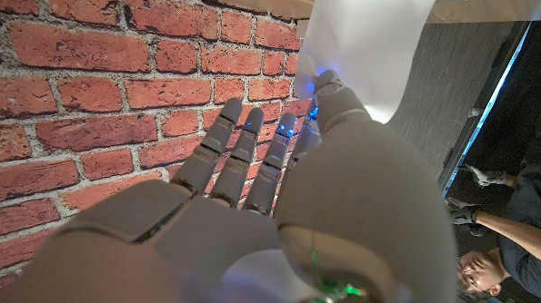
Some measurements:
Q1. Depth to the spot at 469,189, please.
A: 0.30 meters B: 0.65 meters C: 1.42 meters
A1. C: 1.42 meters

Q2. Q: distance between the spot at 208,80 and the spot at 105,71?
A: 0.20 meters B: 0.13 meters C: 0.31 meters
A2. A: 0.20 meters

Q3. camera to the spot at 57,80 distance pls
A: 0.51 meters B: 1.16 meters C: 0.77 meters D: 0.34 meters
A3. D: 0.34 meters

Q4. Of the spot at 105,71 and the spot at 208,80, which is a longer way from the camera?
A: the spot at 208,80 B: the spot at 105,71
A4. A: the spot at 208,80

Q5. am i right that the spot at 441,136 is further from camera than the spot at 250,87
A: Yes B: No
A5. A: Yes

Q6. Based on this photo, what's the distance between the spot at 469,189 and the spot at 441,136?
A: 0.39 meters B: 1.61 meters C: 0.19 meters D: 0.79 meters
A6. A: 0.39 meters

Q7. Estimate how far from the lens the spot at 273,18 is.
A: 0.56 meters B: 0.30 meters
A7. A: 0.56 meters

